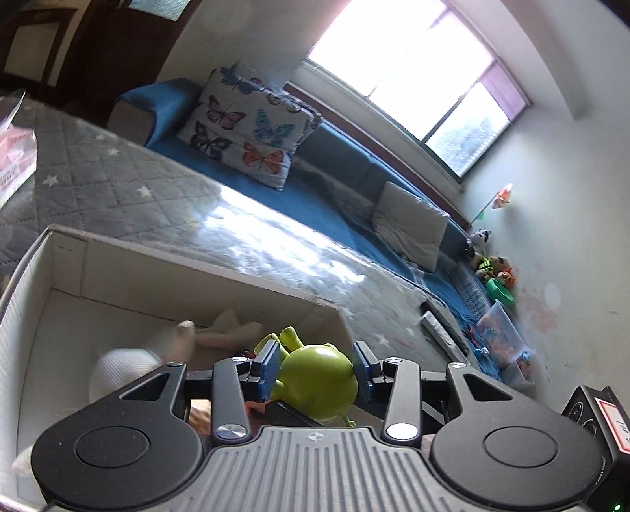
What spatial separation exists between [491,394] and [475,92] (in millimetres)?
3192

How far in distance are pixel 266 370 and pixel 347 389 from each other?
54 millimetres

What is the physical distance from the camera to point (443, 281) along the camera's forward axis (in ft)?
6.706

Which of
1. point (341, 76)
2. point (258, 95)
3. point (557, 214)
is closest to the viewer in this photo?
point (258, 95)

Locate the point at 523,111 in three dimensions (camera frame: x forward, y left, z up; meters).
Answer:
(2.196, -2.236, 1.808)

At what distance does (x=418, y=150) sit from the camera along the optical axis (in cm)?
244.3

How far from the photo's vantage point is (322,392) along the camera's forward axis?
5.54 inches

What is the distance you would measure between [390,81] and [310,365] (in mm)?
2768

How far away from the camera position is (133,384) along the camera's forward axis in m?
0.075

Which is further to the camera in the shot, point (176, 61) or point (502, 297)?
point (502, 297)

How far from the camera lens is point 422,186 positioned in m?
2.336

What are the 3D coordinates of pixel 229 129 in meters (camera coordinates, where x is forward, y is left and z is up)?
(1.266, 0.434, 0.732)

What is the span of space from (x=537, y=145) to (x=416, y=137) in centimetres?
125.3

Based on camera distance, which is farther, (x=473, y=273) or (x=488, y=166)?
(x=488, y=166)

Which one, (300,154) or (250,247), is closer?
(250,247)

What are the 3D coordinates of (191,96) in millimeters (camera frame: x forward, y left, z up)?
(1148, 624, 898)

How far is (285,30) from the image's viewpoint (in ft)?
4.176

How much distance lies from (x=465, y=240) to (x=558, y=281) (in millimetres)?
888

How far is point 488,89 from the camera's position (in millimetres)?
2100

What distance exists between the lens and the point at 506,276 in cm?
196.0

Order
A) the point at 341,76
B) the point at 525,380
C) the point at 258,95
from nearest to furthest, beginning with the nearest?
1. the point at 258,95
2. the point at 525,380
3. the point at 341,76

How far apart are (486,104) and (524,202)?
113.7 cm

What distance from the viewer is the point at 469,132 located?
97.20 inches
